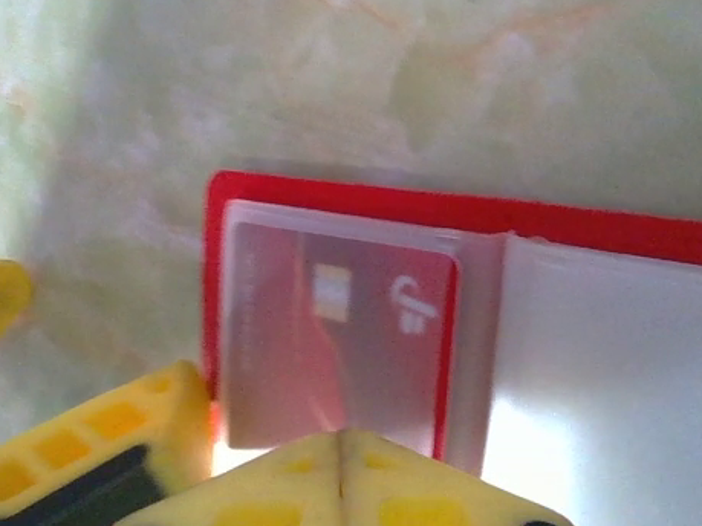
Say how far the red card @ (x=340, y=320) is from point (x=75, y=129).
Answer: around 0.117 m
How far is the red card @ (x=340, y=320) from where the picture was taken?
Answer: around 0.121 m
Point (x=598, y=318) or point (x=75, y=129): which one is farther away from the camera?
Answer: point (x=75, y=129)
camera to point (x=659, y=381) distance pls
Answer: around 0.092 m
Does point (x=545, y=433) lie farther from the camera than point (x=16, y=405)?
Answer: nope
I want to know how far point (x=444, y=363) is from the camera.
Answer: around 0.110 m
Depth estimate for point (x=37, y=138), please.
Answer: around 0.195 m
